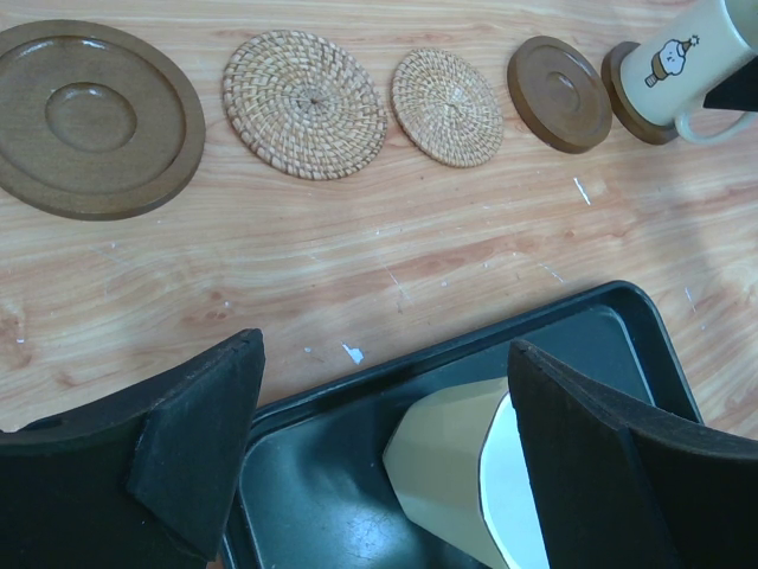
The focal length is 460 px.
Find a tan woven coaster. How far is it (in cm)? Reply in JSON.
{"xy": [301, 101], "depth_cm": 29.4}
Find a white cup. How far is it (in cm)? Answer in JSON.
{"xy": [669, 74], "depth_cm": 40.5}
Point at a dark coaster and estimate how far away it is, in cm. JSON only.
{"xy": [103, 123], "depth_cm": 24.1}
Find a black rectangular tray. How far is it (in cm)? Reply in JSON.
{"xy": [316, 506], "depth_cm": 24.3}
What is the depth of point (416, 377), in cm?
28.5
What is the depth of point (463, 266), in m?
0.322
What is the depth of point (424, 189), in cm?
32.4
